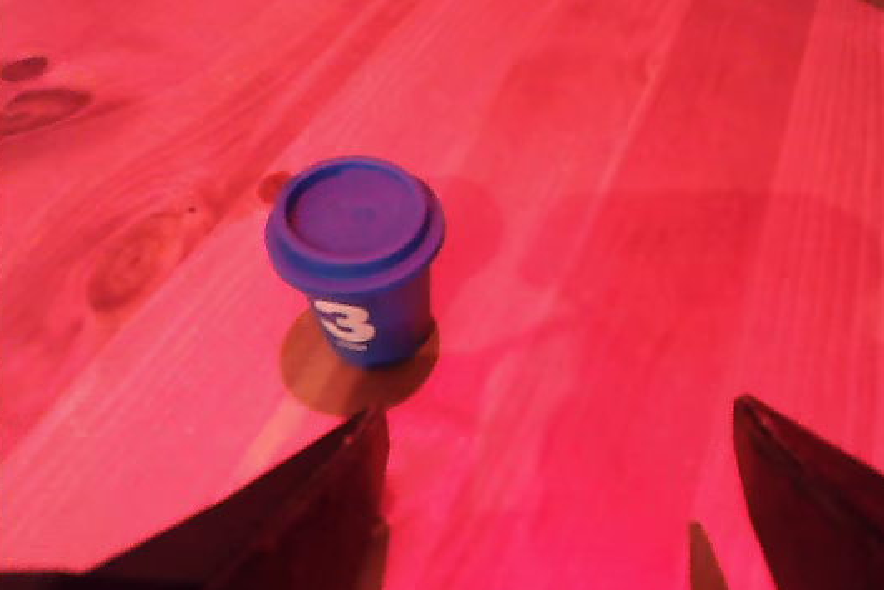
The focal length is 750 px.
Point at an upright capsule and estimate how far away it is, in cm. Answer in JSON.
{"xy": [358, 256], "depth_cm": 14.5}
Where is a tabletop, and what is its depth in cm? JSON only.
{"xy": [655, 102], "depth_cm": 24.8}
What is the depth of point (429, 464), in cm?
16.1
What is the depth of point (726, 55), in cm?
26.6
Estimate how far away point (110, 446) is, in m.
0.16
